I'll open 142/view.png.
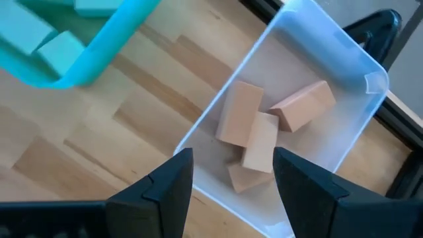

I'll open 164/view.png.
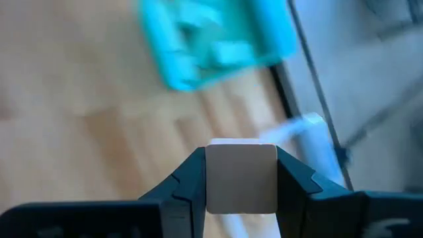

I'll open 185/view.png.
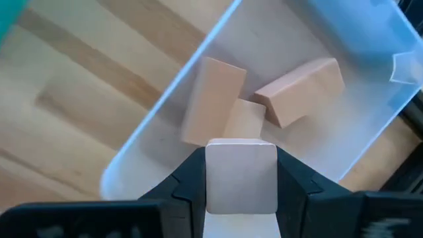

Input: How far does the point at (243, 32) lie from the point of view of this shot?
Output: I'd say 6.7 in.
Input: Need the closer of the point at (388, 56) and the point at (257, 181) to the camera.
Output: The point at (257, 181).
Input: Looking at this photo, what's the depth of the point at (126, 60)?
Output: 6.3 in.
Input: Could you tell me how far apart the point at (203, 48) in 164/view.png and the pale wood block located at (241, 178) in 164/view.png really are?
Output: Roughly 9.3 in.
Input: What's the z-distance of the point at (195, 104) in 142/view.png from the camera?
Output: 9.2 in, roughly.
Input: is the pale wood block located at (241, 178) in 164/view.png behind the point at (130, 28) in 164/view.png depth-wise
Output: no
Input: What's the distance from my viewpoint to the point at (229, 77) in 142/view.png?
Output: Estimated at 9.4 in.
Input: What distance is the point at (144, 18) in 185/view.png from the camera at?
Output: I'd say 6.1 in.
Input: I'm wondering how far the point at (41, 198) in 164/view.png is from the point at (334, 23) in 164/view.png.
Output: 90.4 in or so.
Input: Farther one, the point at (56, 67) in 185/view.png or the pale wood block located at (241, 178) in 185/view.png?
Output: My answer is the point at (56, 67) in 185/view.png.
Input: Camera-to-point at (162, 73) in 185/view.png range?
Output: 6.6 in, roughly.
